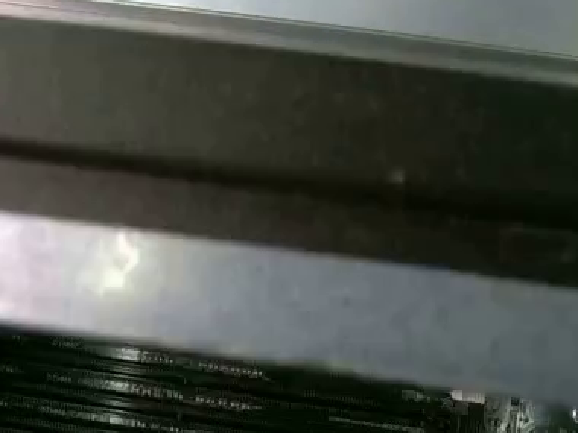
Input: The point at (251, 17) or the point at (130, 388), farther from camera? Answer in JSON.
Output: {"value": "point at (251, 17)"}
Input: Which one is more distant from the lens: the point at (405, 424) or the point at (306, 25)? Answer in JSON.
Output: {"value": "point at (306, 25)"}
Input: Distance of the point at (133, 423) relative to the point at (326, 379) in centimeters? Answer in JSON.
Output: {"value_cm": 5.9}
